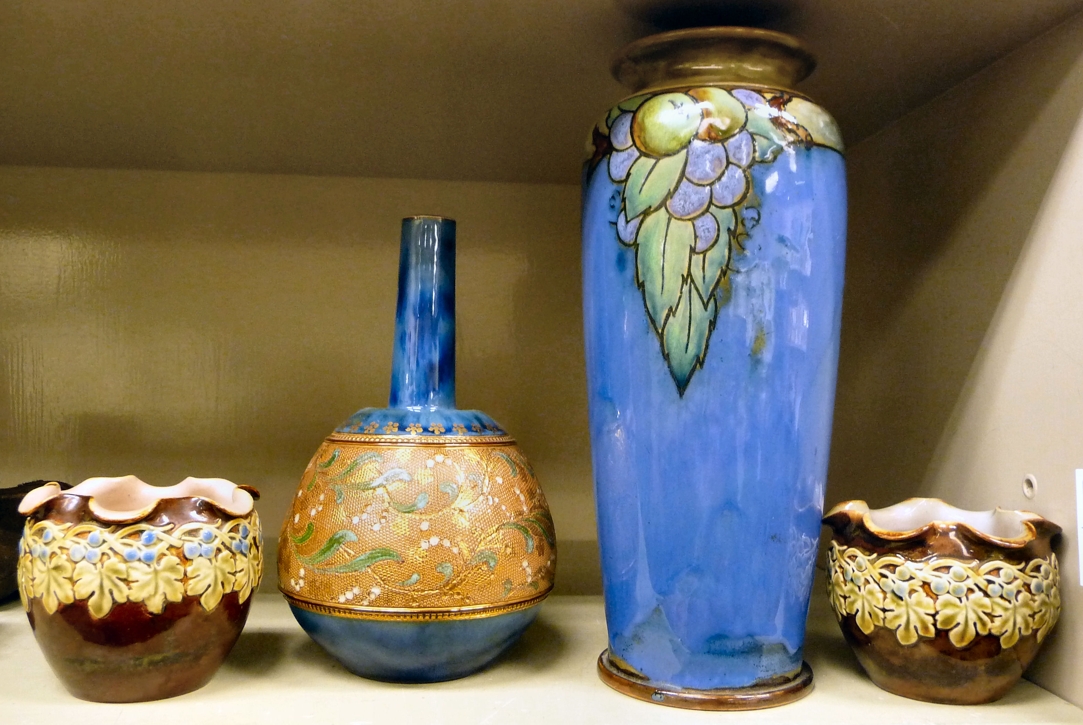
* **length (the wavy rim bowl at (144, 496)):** 12.4 cm
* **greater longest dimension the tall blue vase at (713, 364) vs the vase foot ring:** the tall blue vase
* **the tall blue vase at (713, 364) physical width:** 12.0 cm
